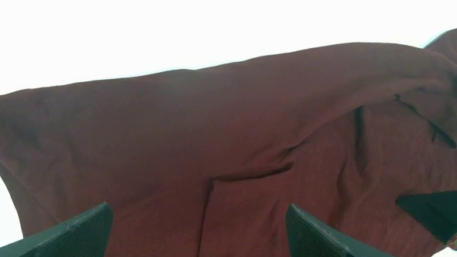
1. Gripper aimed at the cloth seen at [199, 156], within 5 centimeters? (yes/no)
no
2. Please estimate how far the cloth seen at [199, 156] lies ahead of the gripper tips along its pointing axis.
approx. 11.8 centimeters
